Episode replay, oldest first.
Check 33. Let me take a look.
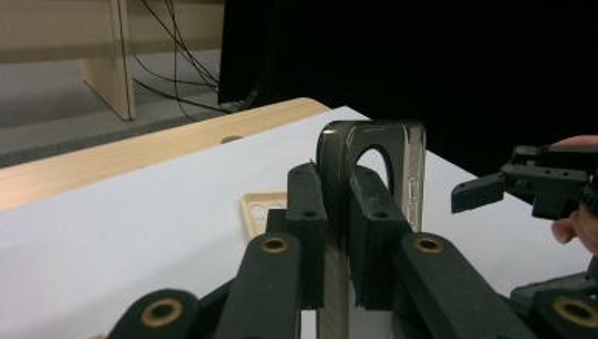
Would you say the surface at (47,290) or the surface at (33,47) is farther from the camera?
surface at (33,47)
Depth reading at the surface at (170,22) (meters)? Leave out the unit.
1.52
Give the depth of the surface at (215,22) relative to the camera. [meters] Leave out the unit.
1.66
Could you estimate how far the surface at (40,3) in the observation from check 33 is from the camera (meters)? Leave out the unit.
1.21
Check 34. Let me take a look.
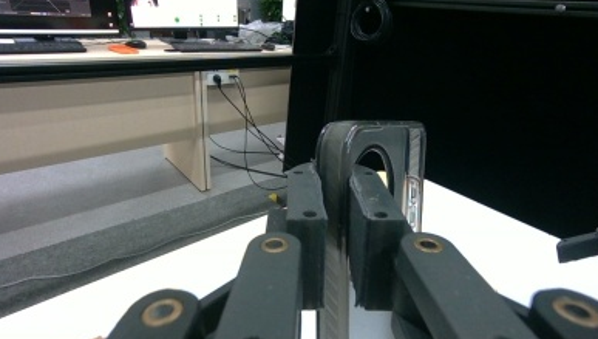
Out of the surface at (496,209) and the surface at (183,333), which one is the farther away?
surface at (496,209)
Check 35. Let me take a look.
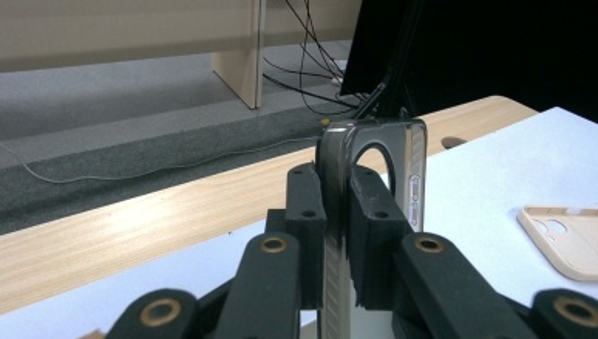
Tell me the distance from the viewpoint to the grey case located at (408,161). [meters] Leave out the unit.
0.13
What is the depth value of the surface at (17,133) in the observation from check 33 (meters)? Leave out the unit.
1.44
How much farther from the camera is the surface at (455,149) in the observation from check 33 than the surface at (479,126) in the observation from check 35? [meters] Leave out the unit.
0.59
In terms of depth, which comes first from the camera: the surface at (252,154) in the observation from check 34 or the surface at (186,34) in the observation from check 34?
surface at (186,34) in the observation from check 34
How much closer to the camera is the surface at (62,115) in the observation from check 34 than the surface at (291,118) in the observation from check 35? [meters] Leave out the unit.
0.43
